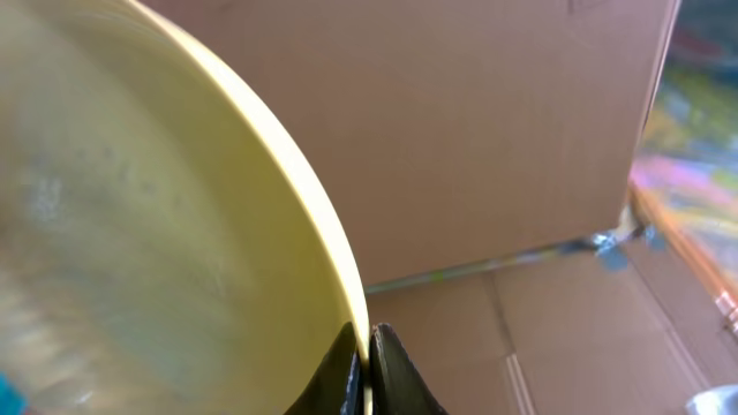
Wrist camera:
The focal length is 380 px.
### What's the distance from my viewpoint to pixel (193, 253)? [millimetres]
It's 125 mm away.

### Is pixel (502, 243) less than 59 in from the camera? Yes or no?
yes

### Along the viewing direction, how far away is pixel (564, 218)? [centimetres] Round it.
Looks like 75 cm.

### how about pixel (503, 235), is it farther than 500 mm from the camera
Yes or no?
yes

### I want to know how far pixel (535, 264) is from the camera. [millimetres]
Maybe 870 mm.

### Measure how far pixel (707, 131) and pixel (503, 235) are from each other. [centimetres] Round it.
Somewhere around 72 cm.

